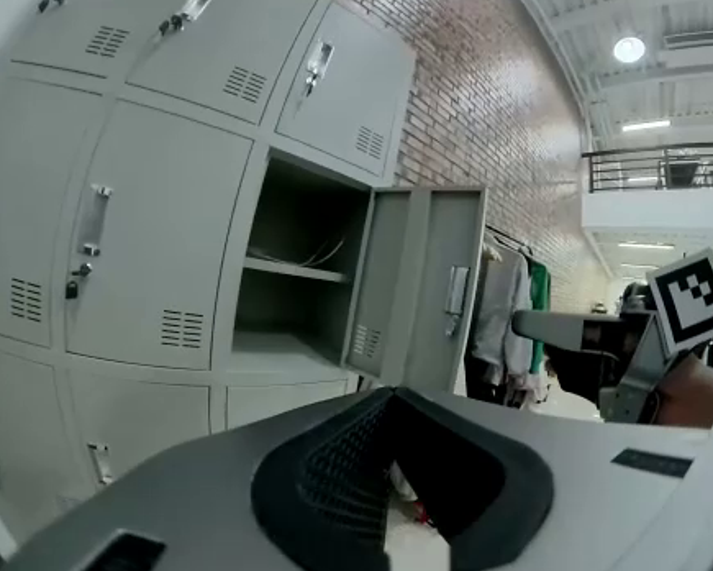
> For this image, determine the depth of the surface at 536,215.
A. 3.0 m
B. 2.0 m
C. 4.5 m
B
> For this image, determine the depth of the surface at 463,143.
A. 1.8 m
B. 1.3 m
B
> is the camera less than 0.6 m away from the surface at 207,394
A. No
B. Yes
B
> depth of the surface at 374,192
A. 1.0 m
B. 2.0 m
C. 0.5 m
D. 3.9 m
C
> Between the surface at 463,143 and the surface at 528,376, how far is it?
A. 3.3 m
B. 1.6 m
B
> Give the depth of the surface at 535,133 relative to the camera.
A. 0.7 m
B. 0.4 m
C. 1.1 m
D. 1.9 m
D
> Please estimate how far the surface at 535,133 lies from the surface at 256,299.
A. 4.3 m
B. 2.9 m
B
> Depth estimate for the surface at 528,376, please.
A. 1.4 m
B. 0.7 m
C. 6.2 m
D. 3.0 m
A
